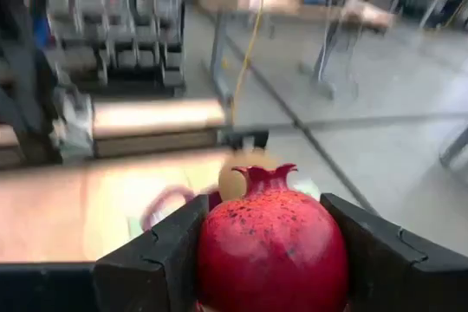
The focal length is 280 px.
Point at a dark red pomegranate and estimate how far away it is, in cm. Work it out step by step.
Location: (271, 247)
Edges: (200, 232), (341, 232)
Apparent span = 341 - 200 = 141 px
Physical span ≈ 4.2 cm
Depth = focal length · physical span / apparent span = 280 · 4.2 / 141 = 8.3 cm
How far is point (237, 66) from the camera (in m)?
2.935
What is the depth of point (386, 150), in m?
2.295
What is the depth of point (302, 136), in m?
2.200
